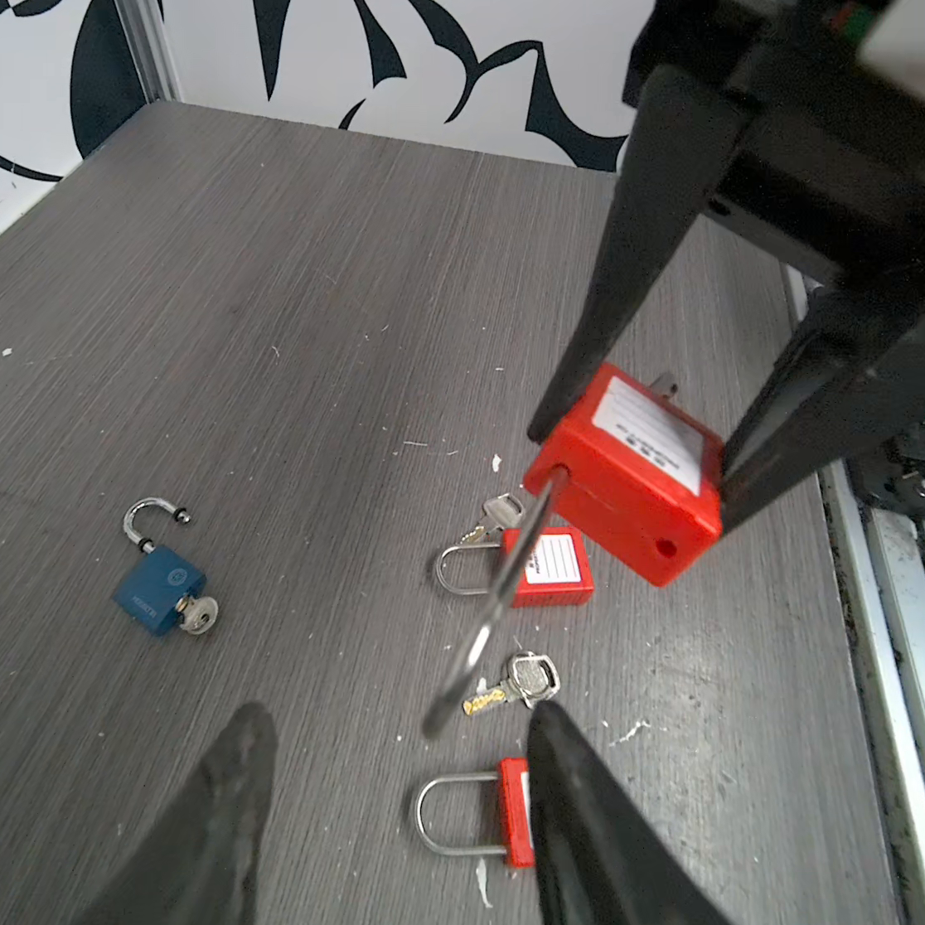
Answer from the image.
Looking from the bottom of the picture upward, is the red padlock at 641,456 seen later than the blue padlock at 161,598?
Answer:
yes
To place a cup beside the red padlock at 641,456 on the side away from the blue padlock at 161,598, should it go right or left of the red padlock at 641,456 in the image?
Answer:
right
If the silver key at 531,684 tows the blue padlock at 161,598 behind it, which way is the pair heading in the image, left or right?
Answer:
right
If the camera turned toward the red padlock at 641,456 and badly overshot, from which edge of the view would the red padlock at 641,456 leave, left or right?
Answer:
left
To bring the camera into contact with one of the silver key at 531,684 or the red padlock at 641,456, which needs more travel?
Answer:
the silver key
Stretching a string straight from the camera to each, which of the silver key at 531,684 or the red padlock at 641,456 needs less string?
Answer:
the red padlock
